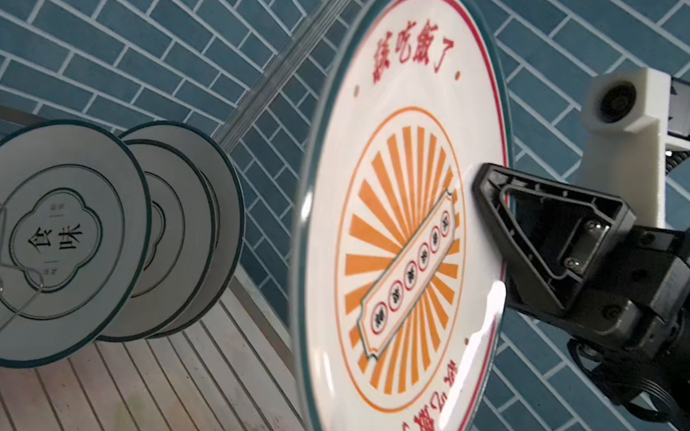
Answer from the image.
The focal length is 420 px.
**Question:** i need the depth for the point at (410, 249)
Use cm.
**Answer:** 16.1

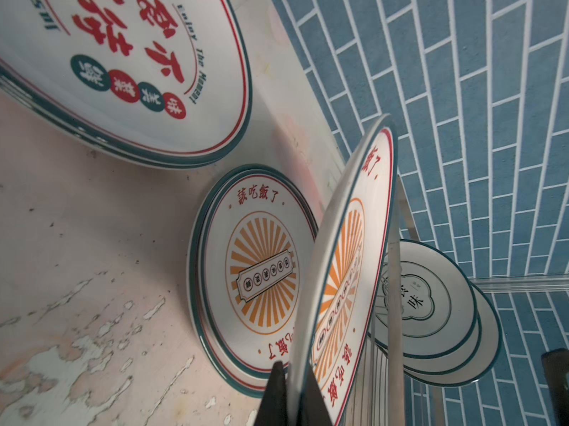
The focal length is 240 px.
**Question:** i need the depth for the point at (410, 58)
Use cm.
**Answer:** 40.1

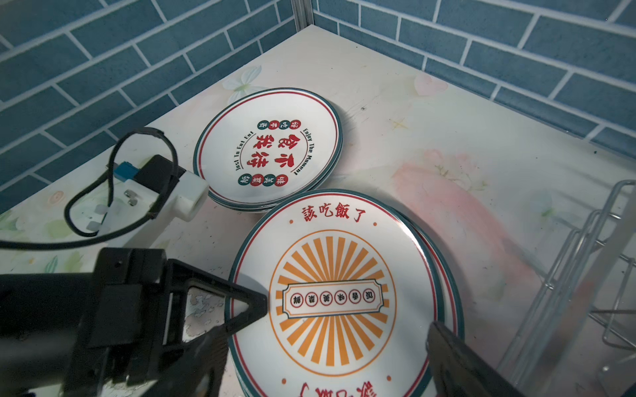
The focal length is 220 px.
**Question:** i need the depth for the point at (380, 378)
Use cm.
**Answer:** 17.5

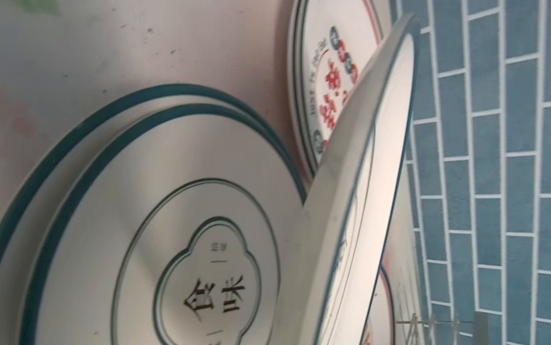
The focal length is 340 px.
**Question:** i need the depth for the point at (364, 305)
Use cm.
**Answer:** 17.2

